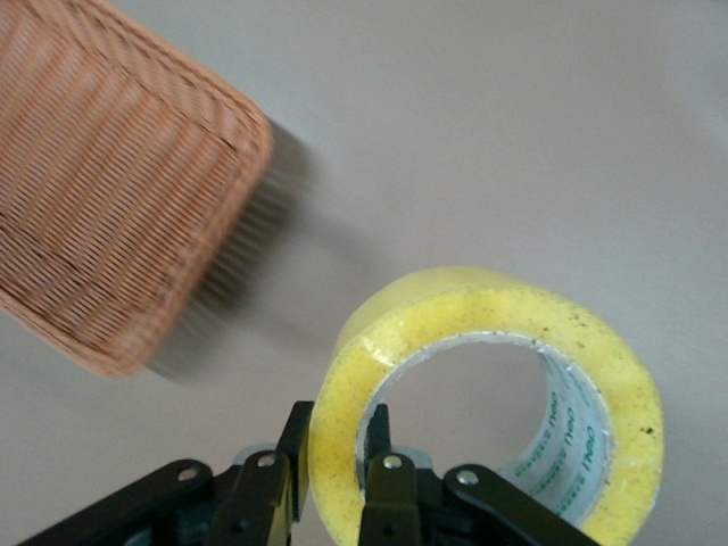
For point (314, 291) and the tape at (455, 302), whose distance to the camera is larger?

Point (314, 291).

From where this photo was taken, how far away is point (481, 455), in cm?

I'd say 39.2 centimetres.

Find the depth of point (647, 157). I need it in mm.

Somewhere near 364 millimetres.

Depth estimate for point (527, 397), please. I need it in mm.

About 386 millimetres.

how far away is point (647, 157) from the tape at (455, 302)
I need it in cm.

Somewhere around 33.3 centimetres.

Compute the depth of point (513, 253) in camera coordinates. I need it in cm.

Looks like 37.7 centimetres.

